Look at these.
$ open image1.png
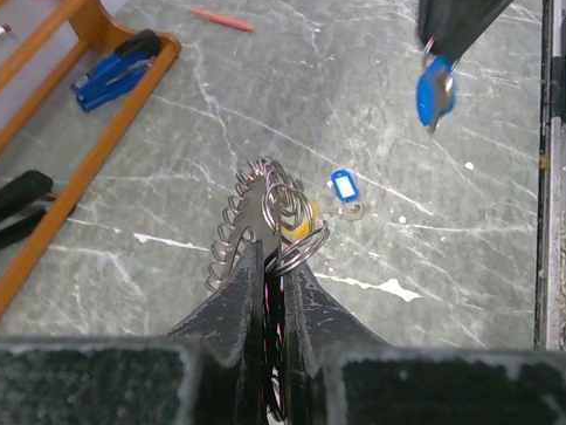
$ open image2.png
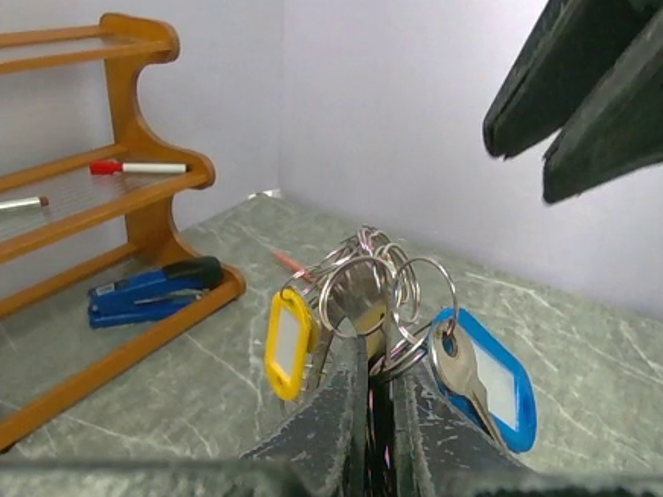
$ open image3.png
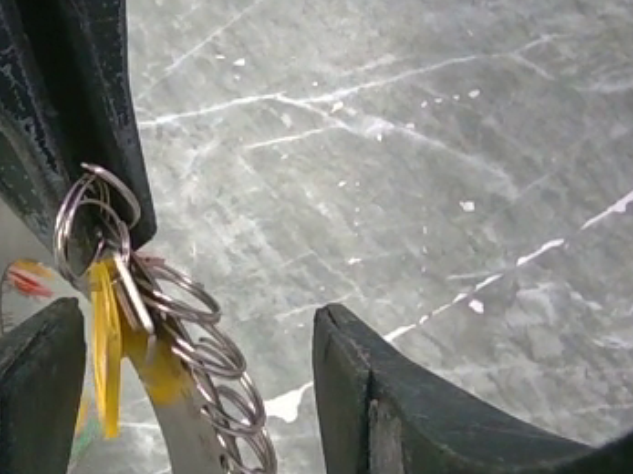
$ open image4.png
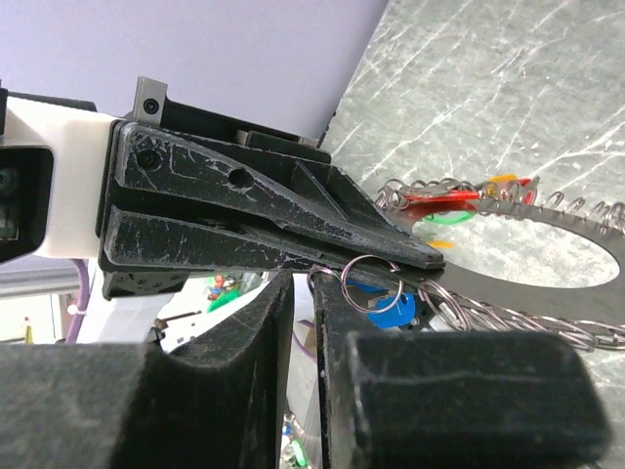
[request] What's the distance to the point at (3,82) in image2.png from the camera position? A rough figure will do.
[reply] Around 25 in.
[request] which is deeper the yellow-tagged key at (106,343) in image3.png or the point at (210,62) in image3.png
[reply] The more distant is the point at (210,62) in image3.png.
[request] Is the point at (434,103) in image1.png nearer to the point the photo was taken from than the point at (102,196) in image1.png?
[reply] Yep
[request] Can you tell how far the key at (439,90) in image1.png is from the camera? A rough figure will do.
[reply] It's roughly 6 in from the lens.
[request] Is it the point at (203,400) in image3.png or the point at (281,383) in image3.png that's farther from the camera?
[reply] The point at (281,383) in image3.png is farther.
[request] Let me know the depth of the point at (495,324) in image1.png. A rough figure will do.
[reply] About 17 in from the camera.
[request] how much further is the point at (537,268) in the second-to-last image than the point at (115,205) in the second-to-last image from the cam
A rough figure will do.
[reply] Estimated 11 in.
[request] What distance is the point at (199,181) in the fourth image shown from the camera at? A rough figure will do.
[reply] It's 6 in away.
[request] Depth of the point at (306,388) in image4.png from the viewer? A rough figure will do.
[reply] Roughly 30 in from the viewpoint.
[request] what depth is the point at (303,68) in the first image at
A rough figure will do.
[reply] The camera is 26 in from the point at (303,68) in the first image.
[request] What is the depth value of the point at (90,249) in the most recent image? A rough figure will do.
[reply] The point at (90,249) in the most recent image sits about 6 in away.
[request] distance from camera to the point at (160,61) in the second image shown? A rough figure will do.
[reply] Looks like 26 in.
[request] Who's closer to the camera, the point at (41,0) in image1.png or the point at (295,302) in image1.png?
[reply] The point at (295,302) in image1.png is nearer the lens.
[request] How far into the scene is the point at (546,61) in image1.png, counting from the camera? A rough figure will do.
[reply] The depth is 23 in.
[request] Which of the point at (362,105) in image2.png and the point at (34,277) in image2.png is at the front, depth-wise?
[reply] I'd say the point at (34,277) in image2.png.
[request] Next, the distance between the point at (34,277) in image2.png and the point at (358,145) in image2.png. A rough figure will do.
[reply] Looks like 20 in.
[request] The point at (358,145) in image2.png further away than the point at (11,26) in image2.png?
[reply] Yep
